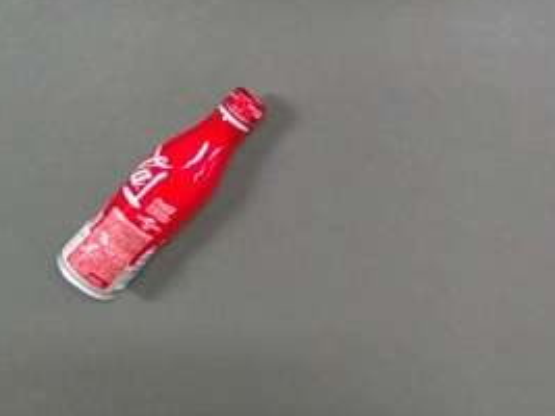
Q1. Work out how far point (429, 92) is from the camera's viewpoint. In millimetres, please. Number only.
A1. 570

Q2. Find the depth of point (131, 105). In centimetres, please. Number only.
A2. 60.6

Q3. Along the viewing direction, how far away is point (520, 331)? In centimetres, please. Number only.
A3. 58.3

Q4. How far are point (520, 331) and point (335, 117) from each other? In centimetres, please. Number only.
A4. 20.5

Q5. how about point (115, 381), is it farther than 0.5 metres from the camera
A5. Yes

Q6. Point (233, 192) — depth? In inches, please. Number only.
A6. 23.7

